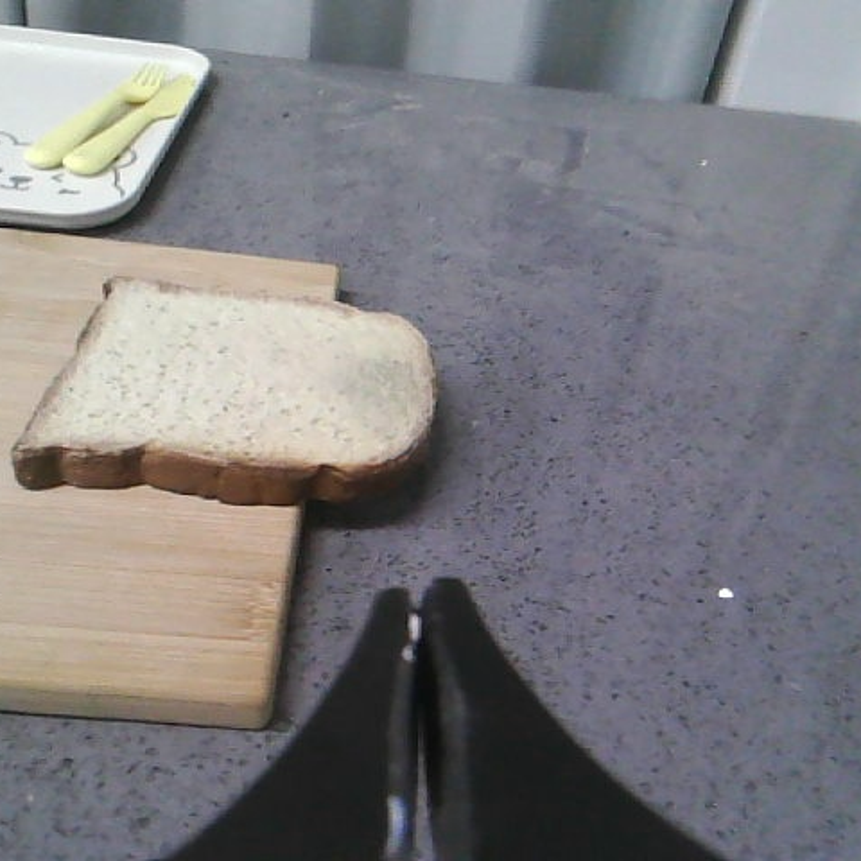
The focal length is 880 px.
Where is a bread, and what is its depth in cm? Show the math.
Location: (221, 395)
Opposite edges: (54, 381), (433, 409)
Span in the image = √((433 - 54)² + (409 - 381)²) = 380 px
Real span ≈ 13.6 cm
Distance from the camera = focal length × real span / span in the image = 880 × 13.6 / 380 = 31.5 cm
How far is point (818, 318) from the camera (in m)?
0.472
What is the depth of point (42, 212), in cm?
44.7
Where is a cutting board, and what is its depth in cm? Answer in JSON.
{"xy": [133, 601], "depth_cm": 26.8}
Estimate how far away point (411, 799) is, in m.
0.068
